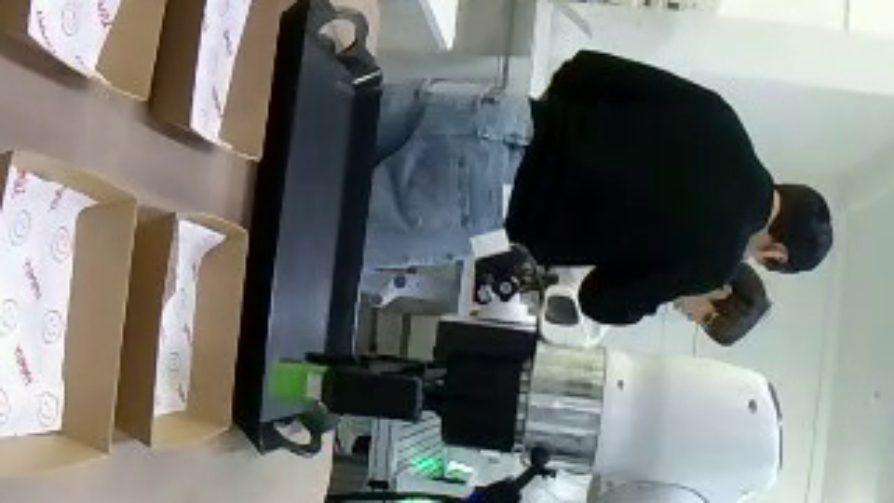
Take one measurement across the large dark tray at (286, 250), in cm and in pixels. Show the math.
Real size: about 40.7 cm
Edges: (283, 445), (332, 9)
Size in the image = sqrt((332 - 283)^2 + (445 - 9)^2) = 439 px
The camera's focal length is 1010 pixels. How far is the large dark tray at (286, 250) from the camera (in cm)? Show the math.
Distance = focal length * real size / size in the image = 1010 * 40.7 / 439 = 93.6 cm
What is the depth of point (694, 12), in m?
4.78
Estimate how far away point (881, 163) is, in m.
4.90
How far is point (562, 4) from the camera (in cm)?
485.7
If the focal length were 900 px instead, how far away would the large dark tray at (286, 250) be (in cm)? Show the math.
Distance = focal length * real size / size in the image = 900 * 40.7 / 439 = 83.4 cm
